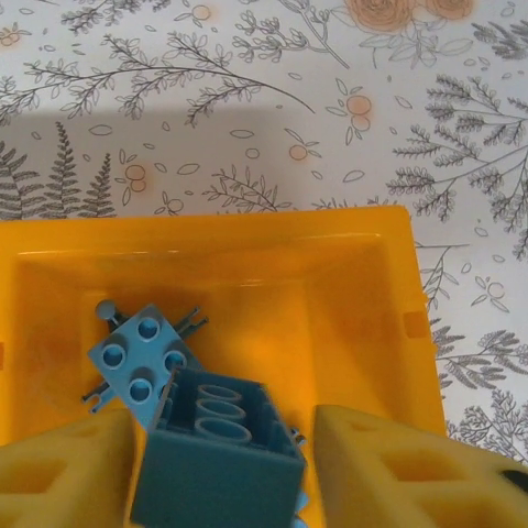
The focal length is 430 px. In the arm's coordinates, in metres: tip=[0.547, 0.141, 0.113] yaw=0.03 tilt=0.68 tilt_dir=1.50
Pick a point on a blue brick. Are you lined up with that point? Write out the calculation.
Blue brick: pixel (229, 472)
Spot straight below the gripper: (224, 427)
Offset right in the picture ≈ -0.001 m
Offset up in the picture ≈ -0.006 m
Picture right, in the arm's axes = (cos(yaw), sin(yaw)) = (cos(0.03), sin(0.03)) = (1.000, 0.030)
Picture up, in the arm's axes = (-sin(yaw), cos(yaw)) = (-0.030, 1.000)
Move = offset right · picture right + offset up · picture up = -0.001 · (1.000, 0.030) + (-0.006) · (-0.030, 1.000) = (-0.001, -0.006) m
Goal = tip + move = (0.547, 0.141) + (-0.001, -0.006) = (0.546, 0.135) m
Length of the move = √((-0.001)² + (-0.006)²) = 0.006 m
Lined up (within 0.02 m)? 0.006 < 0.02, so yes
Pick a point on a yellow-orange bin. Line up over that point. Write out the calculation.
Yellow-orange bin: pixel (311, 299)
Spot straight below the gripper: (224, 427)
Offset right in the picture ≈ 0.046 m
Offset up in the picture ≈ 0.041 m
Picture right, in the arm's axes = (cos(yaw), sin(yaw)) = (cos(0.03), sin(0.03)) = (1.000, 0.030)
Picture up, in the arm's axes = (-sin(yaw), cos(yaw)) = (-0.030, 1.000)
Move = offset right · picture right + offset up · picture up = 0.046 · (1.000, 0.030) + 0.041 · (-0.030, 1.000) = (0.045, 0.042) m
Goal = tip + move = (0.547, 0.141) + (0.045, 0.042) = (0.592, 0.183) m
Length of the move = √(0.045² + 0.042²) = 0.062 m
Lined up already (within 0.02 m)? 0.062 ≥ 0.02, so no
